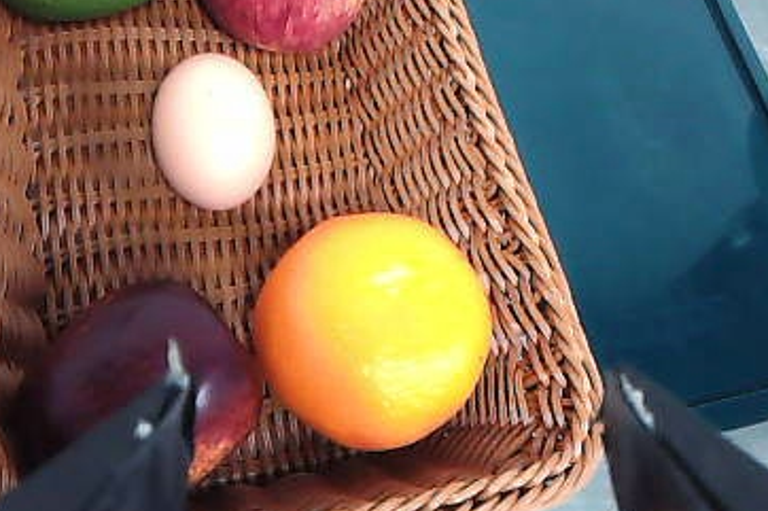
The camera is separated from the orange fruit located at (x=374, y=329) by 29 cm.
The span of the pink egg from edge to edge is 4 cm.
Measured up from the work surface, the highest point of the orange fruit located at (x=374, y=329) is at 8 cm.
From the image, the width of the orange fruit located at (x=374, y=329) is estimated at 7 cm.
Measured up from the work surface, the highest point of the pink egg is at 5 cm.
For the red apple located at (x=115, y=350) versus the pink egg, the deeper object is the pink egg.
